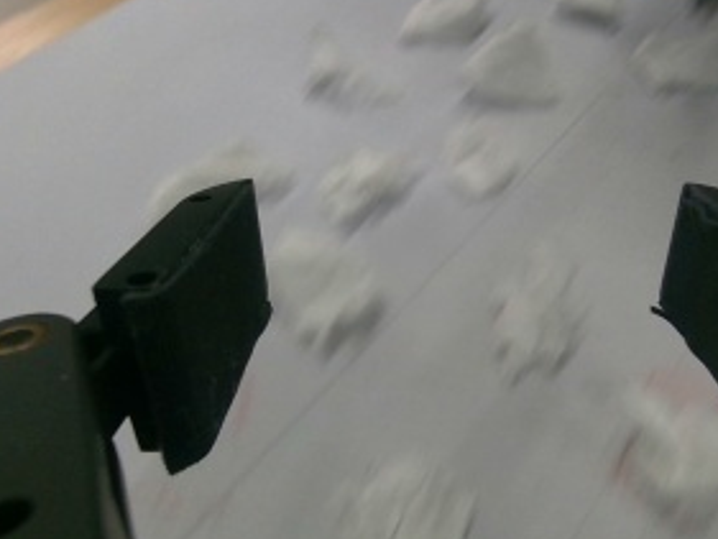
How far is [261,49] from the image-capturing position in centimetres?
32.1

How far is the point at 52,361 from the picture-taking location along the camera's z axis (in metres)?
0.073

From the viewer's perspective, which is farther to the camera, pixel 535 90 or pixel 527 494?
pixel 535 90

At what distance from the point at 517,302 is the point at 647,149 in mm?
101

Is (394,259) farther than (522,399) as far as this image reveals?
Yes

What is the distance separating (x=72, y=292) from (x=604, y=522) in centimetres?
21.7

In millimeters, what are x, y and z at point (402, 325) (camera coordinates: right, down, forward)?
(17, 21, 204)

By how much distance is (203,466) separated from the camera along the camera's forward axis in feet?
0.618

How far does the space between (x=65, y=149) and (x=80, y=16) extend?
0.174 m

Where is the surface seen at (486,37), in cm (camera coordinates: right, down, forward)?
(7.1, -12.8, 29.7)

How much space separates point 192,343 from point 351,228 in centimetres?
15.6

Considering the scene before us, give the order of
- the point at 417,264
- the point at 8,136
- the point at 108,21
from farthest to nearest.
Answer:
the point at 108,21 → the point at 8,136 → the point at 417,264

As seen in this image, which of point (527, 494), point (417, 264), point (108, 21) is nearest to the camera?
point (527, 494)

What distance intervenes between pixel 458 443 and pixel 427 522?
0.086 feet

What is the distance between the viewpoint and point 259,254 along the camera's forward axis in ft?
0.357

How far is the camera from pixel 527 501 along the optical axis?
0.162m

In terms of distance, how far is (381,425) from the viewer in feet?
0.604

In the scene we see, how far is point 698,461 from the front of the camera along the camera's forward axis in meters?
0.144

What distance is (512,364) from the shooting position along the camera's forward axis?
0.612ft

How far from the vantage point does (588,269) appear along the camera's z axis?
7.94 inches

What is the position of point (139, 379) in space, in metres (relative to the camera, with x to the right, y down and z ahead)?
(-0.030, 0.015, 0.081)

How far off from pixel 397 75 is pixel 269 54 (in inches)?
3.07

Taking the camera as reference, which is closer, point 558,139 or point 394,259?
point 394,259
